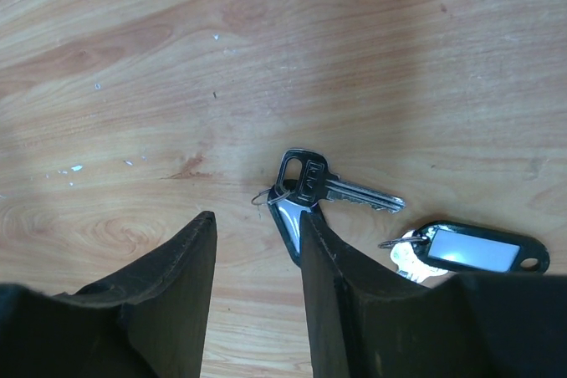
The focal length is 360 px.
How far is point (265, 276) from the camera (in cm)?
18.6
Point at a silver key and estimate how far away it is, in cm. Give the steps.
Position in the image: (319, 186)
Edge pixels: (280, 170), (404, 206)
Span in pixels = sqrt((404 - 280)^2 + (206 - 170)^2) = 129 px
Actual span: about 5.3 cm
Distance = focal length * actual span / span in pixels = 360 * 5.3 / 129 = 14.8 cm
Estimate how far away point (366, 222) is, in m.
0.15
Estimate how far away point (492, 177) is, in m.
0.13
